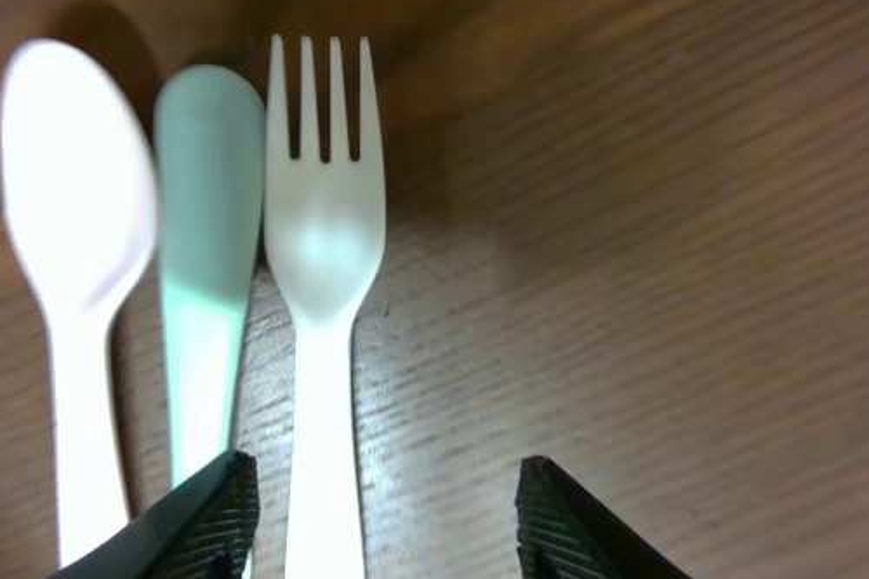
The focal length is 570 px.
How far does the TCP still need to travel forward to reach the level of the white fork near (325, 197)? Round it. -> It's 5 cm.
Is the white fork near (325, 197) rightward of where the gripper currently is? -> no
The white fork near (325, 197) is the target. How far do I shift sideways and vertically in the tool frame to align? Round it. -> Shift 1 cm to the left and 4 cm up.
